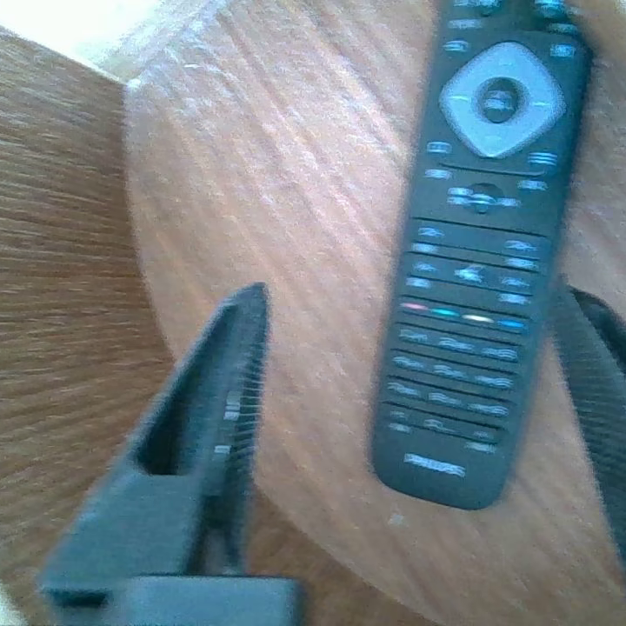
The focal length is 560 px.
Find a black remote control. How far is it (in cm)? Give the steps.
Pixel: (512, 57)
Endpoints: (402, 237), (555, 262)
Size in pixels = √((555 - 402)² + (262 - 237)²) = 155 px
Actual size ≈ 4.9 cm
Distance = focal length · actual size / size in pixels = 560 · 4.9 / 155 = 17.7 cm
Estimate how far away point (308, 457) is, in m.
0.222
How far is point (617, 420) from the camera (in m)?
0.087
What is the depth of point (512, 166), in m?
0.172
